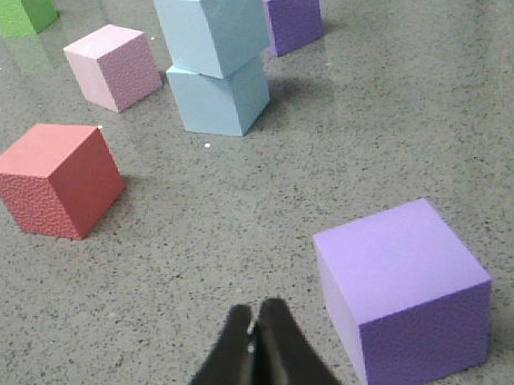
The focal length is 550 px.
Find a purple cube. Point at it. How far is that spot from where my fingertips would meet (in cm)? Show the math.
Where the fingertips would meet: at (267, 344), depth ≈ 11.7 cm
Purple cube: at (406, 289), depth ≈ 23.8 cm
Forward = object depth − fingertip depth = 23.8 − 11.7 = 12.1 cm
Right of the fingertips ≈ 6.3 cm
Down from the fingertips ≈ 1.0 cm
Total distance = √(forward² + right² + down²) = √(12.1² + 6.3² + 1.0²) = 13.7 cm
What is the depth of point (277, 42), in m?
0.565
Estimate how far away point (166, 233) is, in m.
0.394
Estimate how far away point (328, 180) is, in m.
0.402
